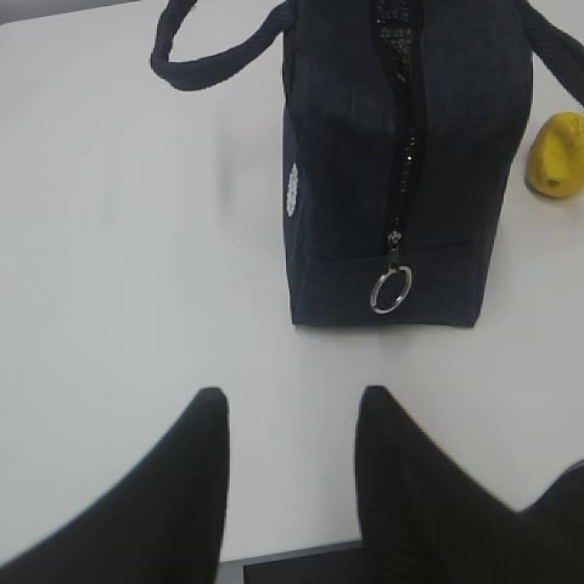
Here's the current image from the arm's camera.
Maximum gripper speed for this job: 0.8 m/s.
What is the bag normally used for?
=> Carrying or storing things
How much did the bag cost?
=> The photo can't tell us the bag's price.
By how much should the gripper move forward to bring its tips level with the bag located at (x=406, y=157)? Tell me briefly.
=> Close to 7.2 in.
Operator check: the bag located at (x=406, y=157) left or right of TCP? Tell me briefly.
=> Looks like right.
What vertical correction in the tool frame aligns the tool tip with the bag located at (x=406, y=157)? Tell me briefly.
=> It's 1.0 in up.
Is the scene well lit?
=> Yes, the scene is brightly and fairly evenly lit.
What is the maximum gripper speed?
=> 0.8 m/s
